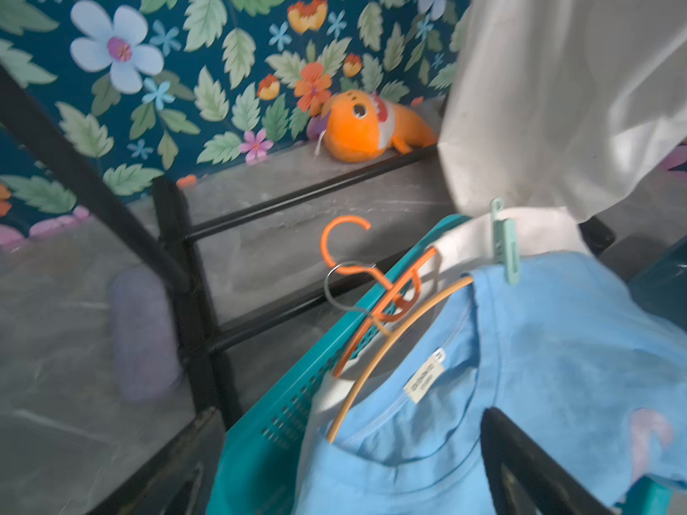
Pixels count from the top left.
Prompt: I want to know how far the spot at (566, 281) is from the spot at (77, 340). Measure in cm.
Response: 54.4 cm

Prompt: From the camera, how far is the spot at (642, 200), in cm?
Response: 50.4 cm

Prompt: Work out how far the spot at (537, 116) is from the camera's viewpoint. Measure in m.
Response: 0.334 m

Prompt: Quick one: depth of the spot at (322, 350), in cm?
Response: 25.1 cm

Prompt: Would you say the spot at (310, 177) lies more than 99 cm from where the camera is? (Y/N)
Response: N

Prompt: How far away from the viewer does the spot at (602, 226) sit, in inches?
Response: 16.2 in

